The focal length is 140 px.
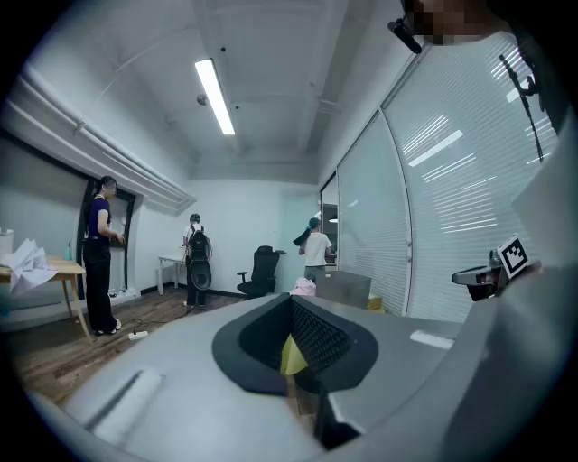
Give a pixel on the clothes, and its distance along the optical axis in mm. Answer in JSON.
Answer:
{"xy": [303, 287], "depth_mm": 1014}

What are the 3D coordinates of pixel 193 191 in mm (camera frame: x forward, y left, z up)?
(2976, 2387, 938)

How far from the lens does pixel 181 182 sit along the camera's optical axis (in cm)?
272.7

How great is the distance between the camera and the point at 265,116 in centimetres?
225.3

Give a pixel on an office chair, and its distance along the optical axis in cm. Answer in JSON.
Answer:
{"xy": [262, 270], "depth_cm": 255.9}

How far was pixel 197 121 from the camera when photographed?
207.2 centimetres

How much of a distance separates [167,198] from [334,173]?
11.489 ft

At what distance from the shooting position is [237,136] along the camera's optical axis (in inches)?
101.00

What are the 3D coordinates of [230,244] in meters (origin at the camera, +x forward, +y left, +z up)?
(2.850, 1.264, -0.338)

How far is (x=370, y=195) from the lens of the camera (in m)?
1.194

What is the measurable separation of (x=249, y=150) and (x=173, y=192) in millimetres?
2080

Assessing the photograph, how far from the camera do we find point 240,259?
9.228 feet

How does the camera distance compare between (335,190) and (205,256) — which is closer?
(205,256)

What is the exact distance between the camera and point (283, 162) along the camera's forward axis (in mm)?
3146

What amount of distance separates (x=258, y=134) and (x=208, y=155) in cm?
154.5

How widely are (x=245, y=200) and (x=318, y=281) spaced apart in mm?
2545

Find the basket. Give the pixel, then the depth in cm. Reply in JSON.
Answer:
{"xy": [344, 287], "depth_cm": 70.5}

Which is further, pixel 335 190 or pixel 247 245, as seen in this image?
pixel 335 190

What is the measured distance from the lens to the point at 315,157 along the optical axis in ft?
10.494

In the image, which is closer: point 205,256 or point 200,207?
point 205,256
